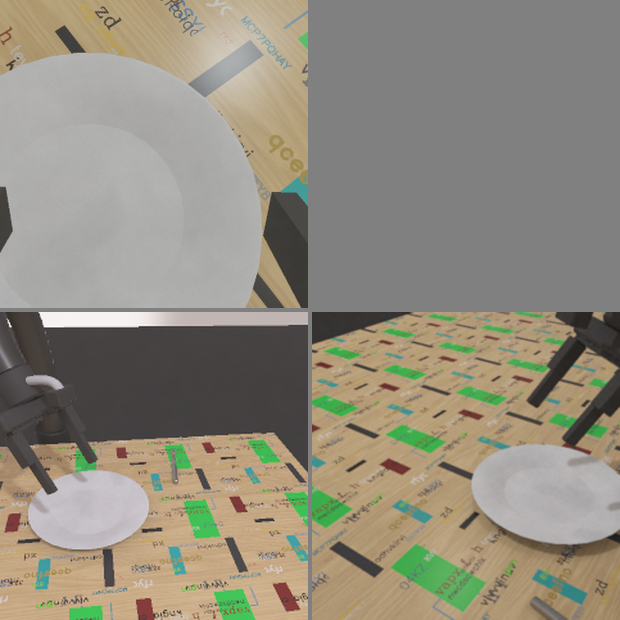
I'd like the distance from the camera to the point at (83, 95). Use cm. Reply in plain English.
Answer:
Roughly 23.7cm.
dist the plate at (97, 199) to the point at (161, 13), in cm? Reply in plain English.
Answer:
That's roughly 15.3cm.
Determine whether the point at (161, 13) is positioned farther from the camera than the point at (125, 284).
Answer:
Yes.
Estimate the true distance between the point at (83, 95) and the point at (302, 43). Use cm. Reply in plain English.
Answer:
Estimated: 17.5cm.
The plate at (97, 199) vs the point at (302, 43), which is nearer the lens? Reply in plain English.
Answer:
The plate at (97, 199) is closer to the camera.
